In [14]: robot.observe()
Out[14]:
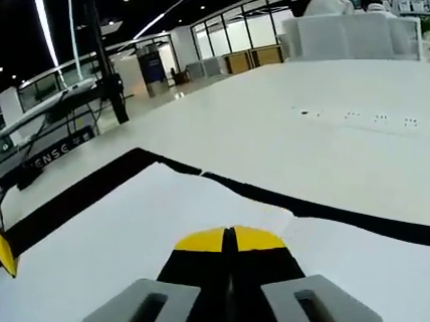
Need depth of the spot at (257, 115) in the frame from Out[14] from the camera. 13.0 inches
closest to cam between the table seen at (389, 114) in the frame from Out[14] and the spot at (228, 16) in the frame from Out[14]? the table seen at (389, 114) in the frame from Out[14]
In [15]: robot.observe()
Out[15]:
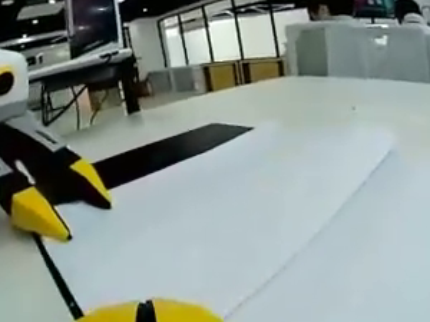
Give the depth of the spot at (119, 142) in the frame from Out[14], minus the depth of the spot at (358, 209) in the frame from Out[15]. 9.2 inches
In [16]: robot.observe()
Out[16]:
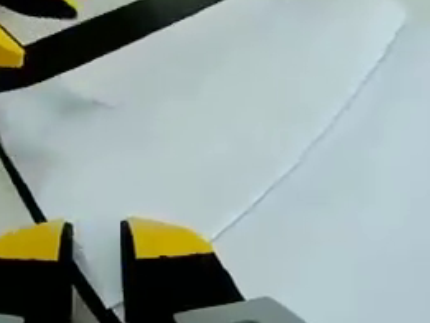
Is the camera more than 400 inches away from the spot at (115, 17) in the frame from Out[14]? no
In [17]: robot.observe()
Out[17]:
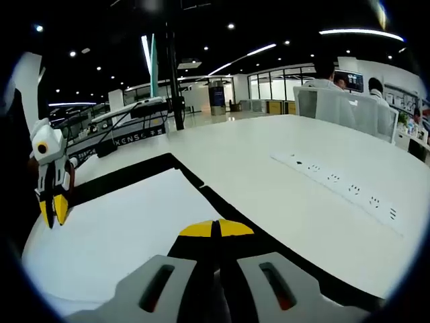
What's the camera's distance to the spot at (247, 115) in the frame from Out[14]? 13.5 inches
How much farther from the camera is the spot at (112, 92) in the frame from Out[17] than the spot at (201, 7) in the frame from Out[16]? 155.6 inches
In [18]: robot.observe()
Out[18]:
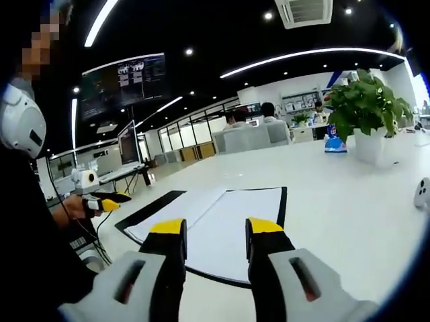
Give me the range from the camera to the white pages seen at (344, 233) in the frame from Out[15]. 6.5 inches
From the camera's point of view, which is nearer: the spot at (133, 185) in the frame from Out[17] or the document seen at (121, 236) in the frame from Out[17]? the document seen at (121, 236) in the frame from Out[17]
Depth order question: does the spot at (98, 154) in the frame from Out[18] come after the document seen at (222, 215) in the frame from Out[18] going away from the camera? yes
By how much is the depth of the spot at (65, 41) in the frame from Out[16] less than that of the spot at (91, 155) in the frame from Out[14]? 4.0 inches
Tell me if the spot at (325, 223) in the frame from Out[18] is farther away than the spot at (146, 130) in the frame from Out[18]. no
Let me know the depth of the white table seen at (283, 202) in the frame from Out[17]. 5.8 inches
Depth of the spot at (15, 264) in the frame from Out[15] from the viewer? 6.4 inches
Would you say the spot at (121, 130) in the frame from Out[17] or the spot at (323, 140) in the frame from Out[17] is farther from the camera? the spot at (121, 130) in the frame from Out[17]
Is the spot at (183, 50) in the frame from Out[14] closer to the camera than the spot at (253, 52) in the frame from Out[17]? no
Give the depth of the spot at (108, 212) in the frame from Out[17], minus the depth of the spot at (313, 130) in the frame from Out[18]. -87.5 inches
